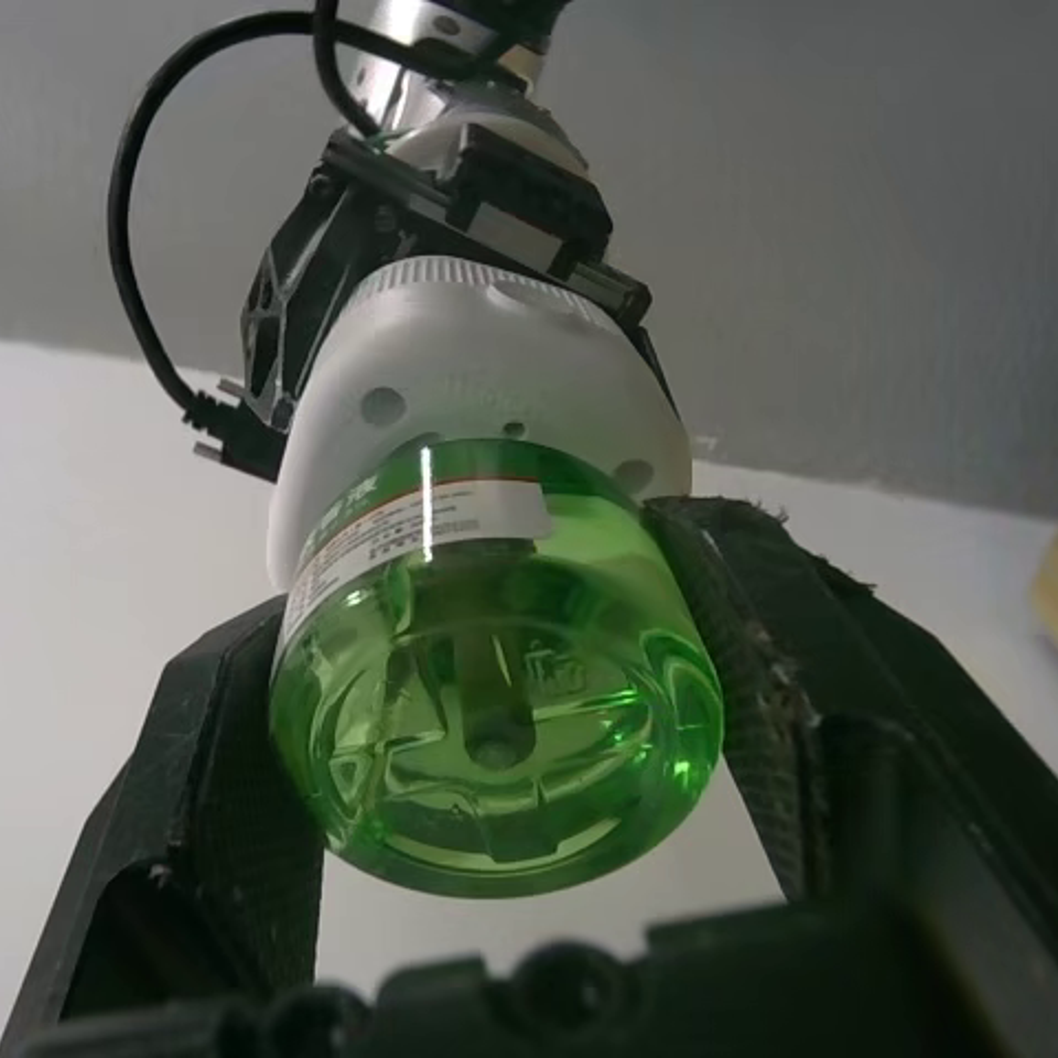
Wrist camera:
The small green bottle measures 4.0 cm across.
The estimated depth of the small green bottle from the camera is 8.1 cm.
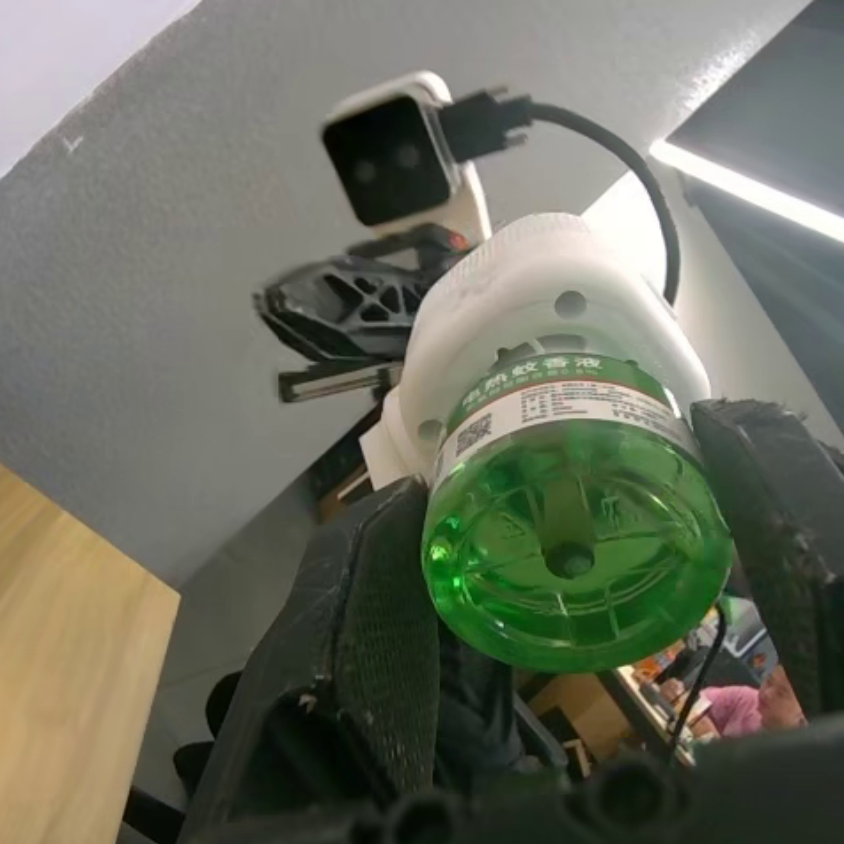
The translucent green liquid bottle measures 4.0 cm across.
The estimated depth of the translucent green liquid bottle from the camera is 9.9 cm.
